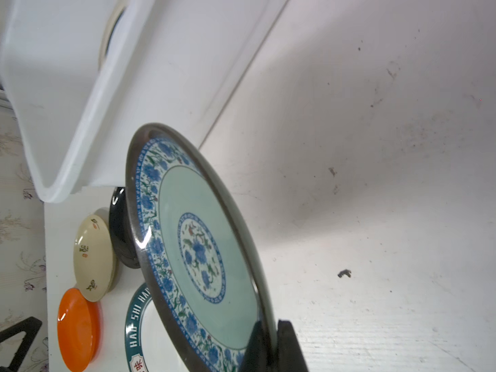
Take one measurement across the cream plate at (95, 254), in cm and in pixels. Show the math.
Real size ≈ 15.3 cm
Edge pixels: (89, 215), (100, 299)
Size in the image = √((100 − 89)² + (299 − 215)²) = 85 px
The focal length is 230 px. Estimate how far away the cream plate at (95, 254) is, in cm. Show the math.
Depth = focal length × real size / size in the image = 230 × 15.3 / 85 = 41.4 cm
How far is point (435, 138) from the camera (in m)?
0.192
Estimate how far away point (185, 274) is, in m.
0.144
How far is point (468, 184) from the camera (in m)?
0.180
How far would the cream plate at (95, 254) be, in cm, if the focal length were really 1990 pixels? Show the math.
Depth = focal length × real size / size in the image = 1990 × 15.3 / 85 = 358.2 cm
